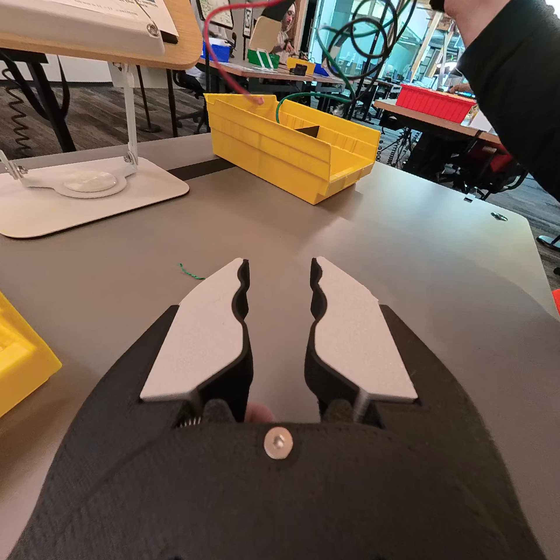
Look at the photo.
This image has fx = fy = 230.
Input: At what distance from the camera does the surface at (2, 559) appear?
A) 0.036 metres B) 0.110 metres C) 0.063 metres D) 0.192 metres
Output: B)
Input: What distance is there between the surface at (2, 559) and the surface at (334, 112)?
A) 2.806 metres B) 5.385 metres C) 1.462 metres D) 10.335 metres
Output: B)
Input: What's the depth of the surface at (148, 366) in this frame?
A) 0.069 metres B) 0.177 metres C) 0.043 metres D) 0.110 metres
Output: A)
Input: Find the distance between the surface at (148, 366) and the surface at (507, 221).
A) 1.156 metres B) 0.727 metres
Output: B)
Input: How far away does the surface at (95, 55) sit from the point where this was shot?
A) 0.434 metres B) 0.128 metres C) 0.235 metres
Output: C)
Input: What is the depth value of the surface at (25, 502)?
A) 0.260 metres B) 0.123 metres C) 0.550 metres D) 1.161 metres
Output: B)
